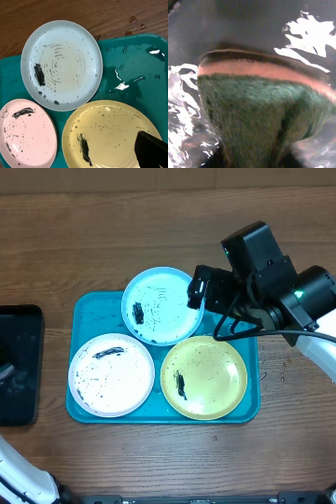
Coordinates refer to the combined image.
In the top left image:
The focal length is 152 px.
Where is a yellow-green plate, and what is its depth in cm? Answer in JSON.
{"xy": [110, 135], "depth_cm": 29.6}
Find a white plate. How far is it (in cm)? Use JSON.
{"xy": [66, 70], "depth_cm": 32.5}
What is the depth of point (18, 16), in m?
0.40
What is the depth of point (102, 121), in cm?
30.1
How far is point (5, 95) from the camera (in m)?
0.42
